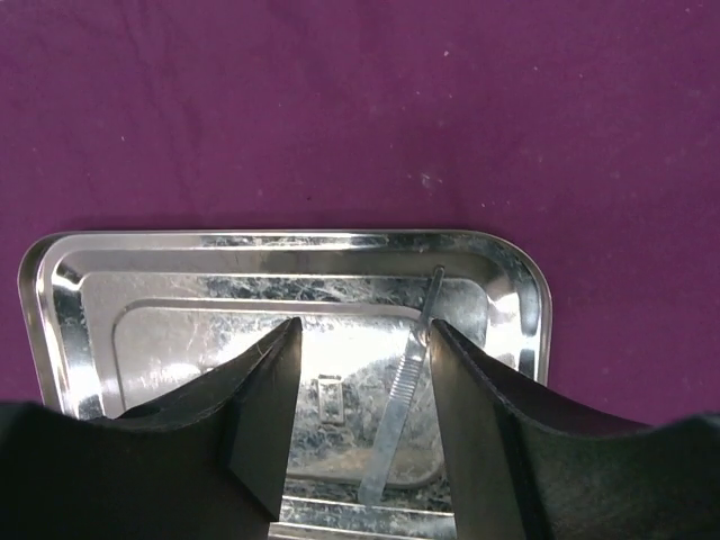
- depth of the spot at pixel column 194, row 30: 18.0 centimetres
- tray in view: yes
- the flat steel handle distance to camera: 20.2 centimetres
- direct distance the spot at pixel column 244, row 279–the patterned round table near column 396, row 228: not in frame
